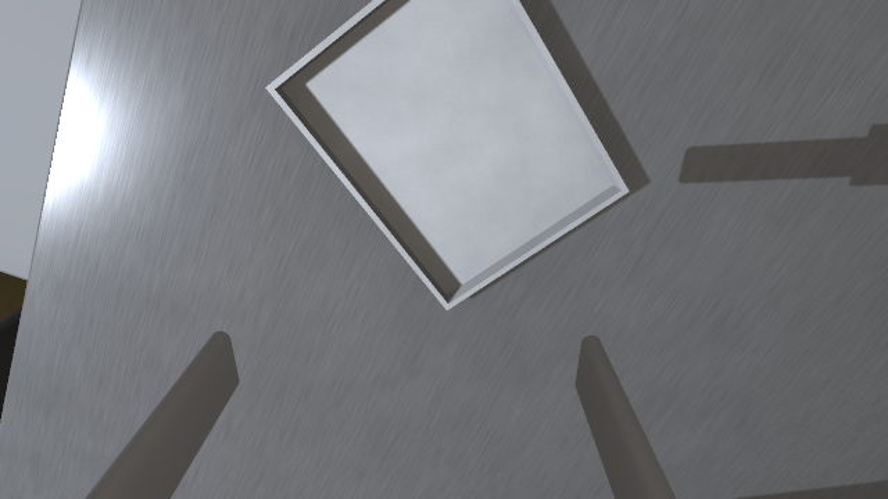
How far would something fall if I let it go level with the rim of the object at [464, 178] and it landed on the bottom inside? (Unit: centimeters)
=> 1.2 centimeters
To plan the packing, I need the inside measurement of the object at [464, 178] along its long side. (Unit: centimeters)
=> 14.2 centimeters
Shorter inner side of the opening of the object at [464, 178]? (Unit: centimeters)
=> 11.2 centimeters
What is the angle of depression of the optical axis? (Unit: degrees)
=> 69 degrees
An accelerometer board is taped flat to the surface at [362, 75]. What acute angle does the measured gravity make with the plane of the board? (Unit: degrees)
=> 90 degrees
